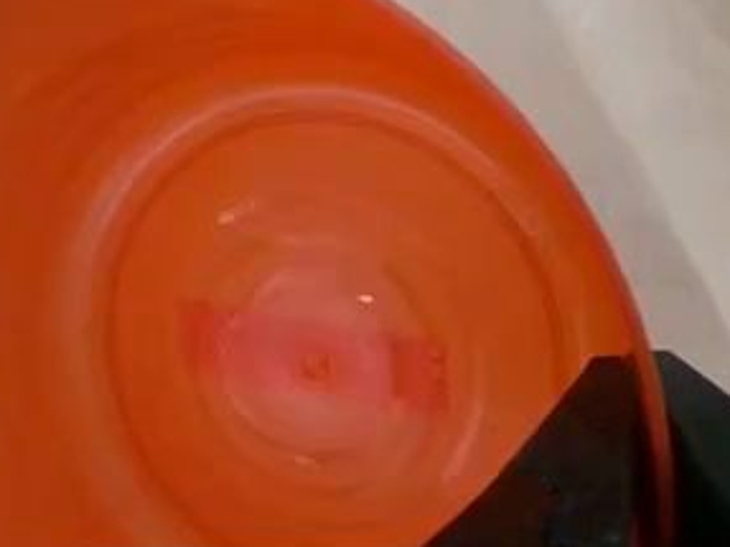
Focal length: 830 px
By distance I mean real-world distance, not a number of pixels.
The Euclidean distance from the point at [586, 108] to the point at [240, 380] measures 0.158 m.
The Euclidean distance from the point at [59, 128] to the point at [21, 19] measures 0.018 m.
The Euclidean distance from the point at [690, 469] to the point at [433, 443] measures 0.067 m.
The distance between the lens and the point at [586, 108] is 0.253 m.
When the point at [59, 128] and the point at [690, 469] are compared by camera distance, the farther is the point at [59, 128].
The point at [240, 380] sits 0.144 m from the camera.
